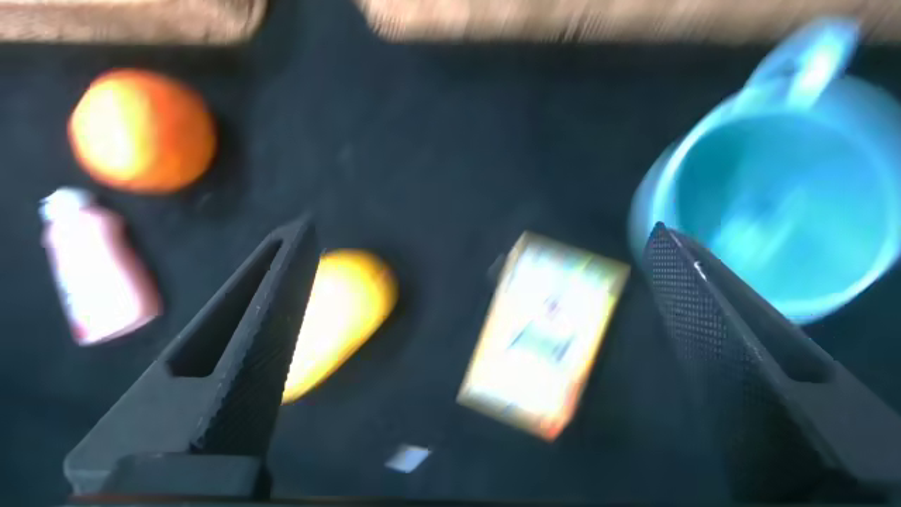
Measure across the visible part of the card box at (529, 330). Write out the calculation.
Actual span: about 6.5 cm
Edge pixels: (487, 314), (596, 356)
Apparent span = sqrt((596 - 487)^2 + (356 - 314)^2) = 117 px
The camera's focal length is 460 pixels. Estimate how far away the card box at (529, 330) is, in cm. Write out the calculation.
Distance = focal length * actual span / apparent span = 460 * 6.5 / 117 = 25.6 cm
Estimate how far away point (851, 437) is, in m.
0.069
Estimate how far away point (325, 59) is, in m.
0.298
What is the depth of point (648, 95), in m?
0.249
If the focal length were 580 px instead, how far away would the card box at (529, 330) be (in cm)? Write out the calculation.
Distance = focal length * actual span / apparent span = 580 * 6.5 / 117 = 32.2 cm
